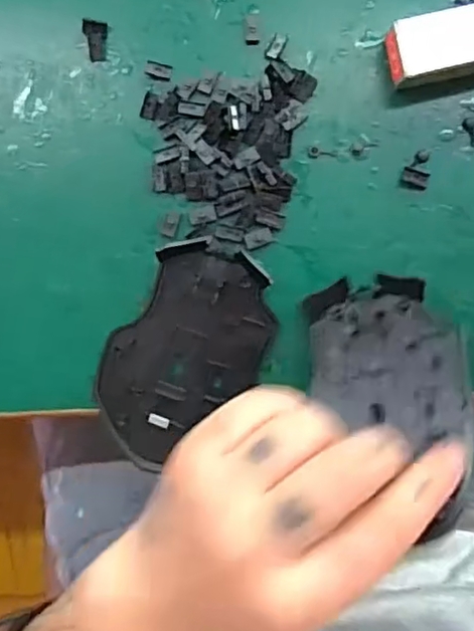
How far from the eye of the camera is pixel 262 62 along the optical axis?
0.31 m

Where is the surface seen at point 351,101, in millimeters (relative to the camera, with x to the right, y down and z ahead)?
(60, -111, 310)

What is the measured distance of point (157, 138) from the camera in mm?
313

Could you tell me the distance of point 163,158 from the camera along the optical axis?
0.31m

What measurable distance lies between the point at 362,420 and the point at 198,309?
0.09 metres

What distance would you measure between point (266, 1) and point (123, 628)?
29.8 cm

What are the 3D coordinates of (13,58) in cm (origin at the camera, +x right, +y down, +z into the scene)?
(-12.1, -13.9, 31.3)

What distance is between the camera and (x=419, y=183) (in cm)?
31.2

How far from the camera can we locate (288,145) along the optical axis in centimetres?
31.1

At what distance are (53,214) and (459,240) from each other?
209mm

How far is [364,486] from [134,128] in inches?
8.06

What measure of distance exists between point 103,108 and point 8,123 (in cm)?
5.2

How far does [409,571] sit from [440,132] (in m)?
0.24

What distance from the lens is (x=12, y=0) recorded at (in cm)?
31.2

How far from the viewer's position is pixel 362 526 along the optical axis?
0.729ft

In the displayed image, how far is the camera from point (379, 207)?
1.030ft

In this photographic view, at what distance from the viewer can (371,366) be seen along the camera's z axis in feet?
0.95

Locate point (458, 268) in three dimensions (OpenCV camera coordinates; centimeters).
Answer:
(10.9, -2.5, 31.3)
